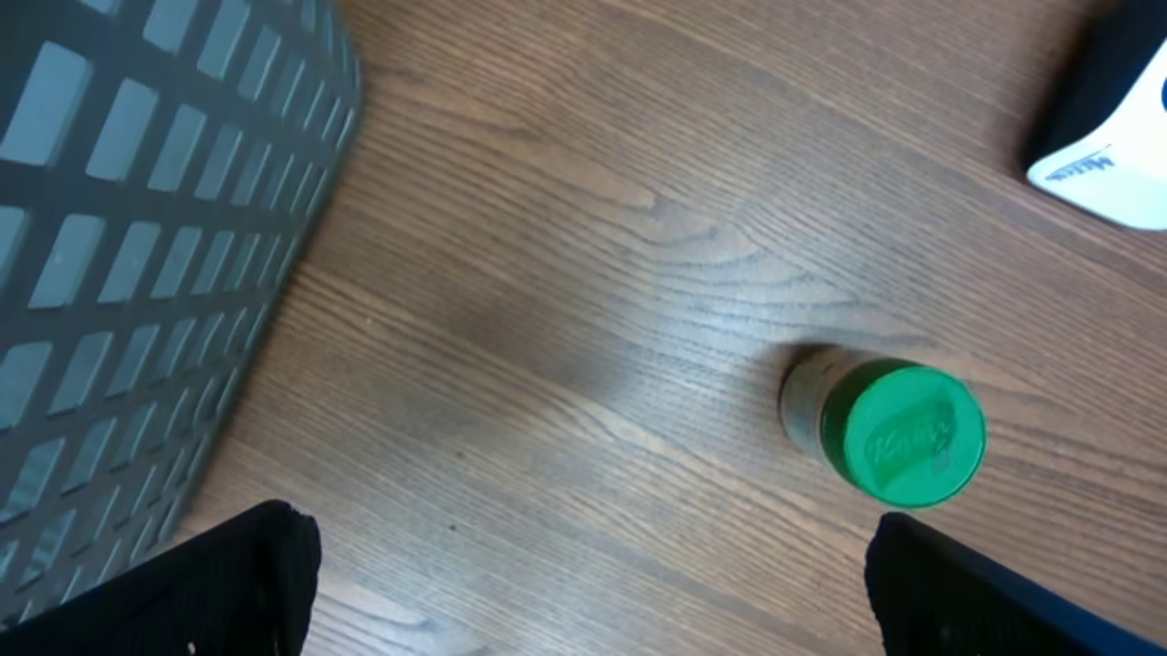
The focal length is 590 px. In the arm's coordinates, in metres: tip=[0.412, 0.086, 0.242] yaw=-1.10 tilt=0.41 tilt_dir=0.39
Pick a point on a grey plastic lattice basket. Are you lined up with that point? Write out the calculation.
Grey plastic lattice basket: at (179, 101)
Where the gripper would land: (568, 366)
Gap right in the image: about -0.112 m
Gap up in the image: about 0.094 m
Image right, in the arm's axes = (cos(yaw), sin(yaw)) = (cos(-1.10), sin(-1.10)) = (0.454, -0.891)
Image up, in the arm's axes = (-sin(yaw), cos(yaw)) = (0.891, 0.454)
Move = gap right * image right + gap up * image up = -0.112 * (0.454, -0.891) + 0.094 * (0.891, 0.454) = (0.033, 0.142) m
Goal = tip + move = (0.412, 0.086) + (0.033, 0.142) = (0.445, 0.228) m
Distance to move = sqrt(0.033^2 + 0.142^2) = 0.146 m
Lined up (within 0.02 m)? 0.146 >= 0.02, so no
